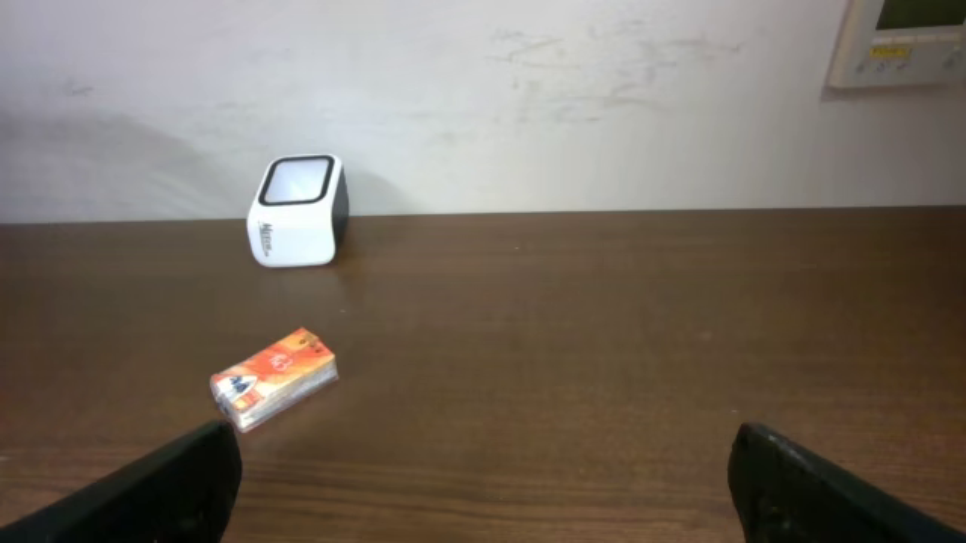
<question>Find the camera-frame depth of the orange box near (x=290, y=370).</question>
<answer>It's roughly 342 millimeters from the lens.</answer>
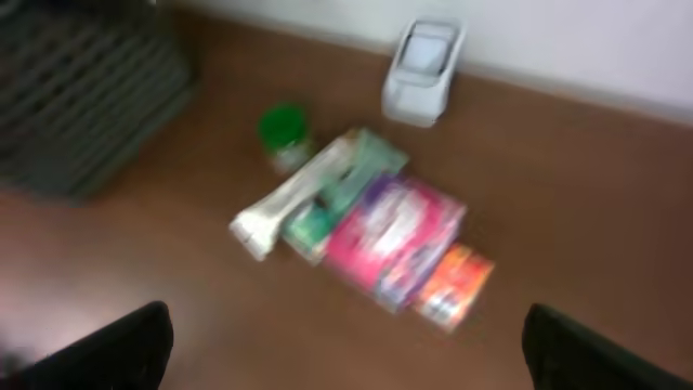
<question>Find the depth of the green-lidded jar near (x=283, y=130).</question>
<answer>It's roughly 498 millimeters from the lens.</answer>
